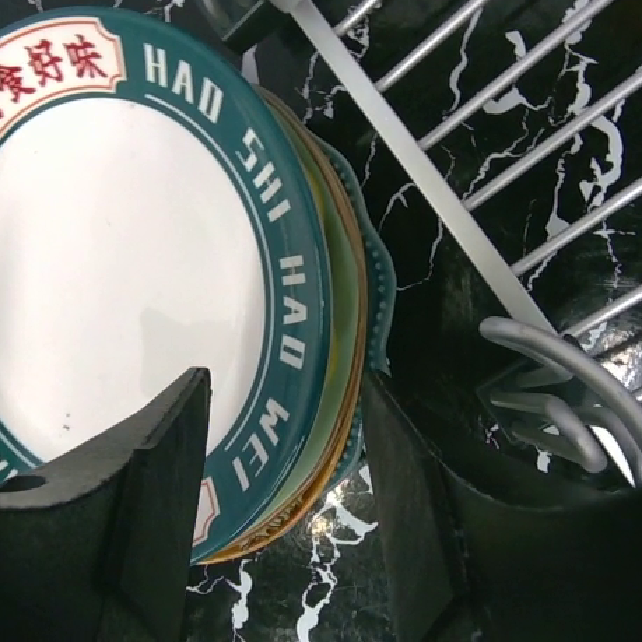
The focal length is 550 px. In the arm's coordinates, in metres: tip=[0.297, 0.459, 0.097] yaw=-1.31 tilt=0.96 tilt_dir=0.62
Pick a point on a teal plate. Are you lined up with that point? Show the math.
Teal plate: pixel (104, 72)
Where the gripper would land if lowered vertically: (306, 378)
Offset right in the picture ≈ -0.072 m
Offset up in the picture ≈ 0.102 m
Picture right, in the arm's axes = (cos(yaw), sin(yaw)) = (cos(-1.31), sin(-1.31)) = (0.258, -0.966)
Picture up, in the arm's axes = (-sin(yaw), cos(yaw)) = (0.966, 0.258)
Move = offset right × picture right + offset up × picture up = -0.072 × (0.258, -0.966) + 0.102 × (0.966, 0.258) = (0.080, 0.096) m
New position = tip + move = (0.297, 0.459) + (0.080, 0.096) = (0.377, 0.555) m
Length of the move = √(0.080² + 0.096²) = 0.125 m
Lined up (within 0.02 m)? 0.125 ≥ 0.02, so no
